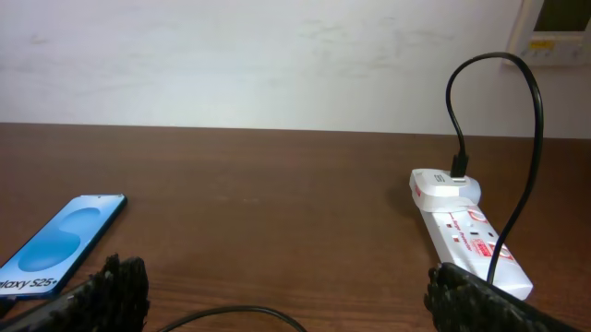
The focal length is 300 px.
Which sits further from the lens, the point at (569, 198) or the point at (135, 91)?
The point at (135, 91).
How much is the distance from the point at (569, 198) to the point at (502, 304)?
About 49.3 cm.
For this photo, is the point at (80, 217) or the point at (272, 171) closer to the camera?
The point at (80, 217).
distance the point at (135, 91) and the point at (272, 171)
About 36.1 cm.
Is it the point at (347, 186) or the point at (502, 304) that's farther from the camera?
The point at (347, 186).
Does the point at (251, 243) sit beyond the 53 cm mark from the camera?
No.
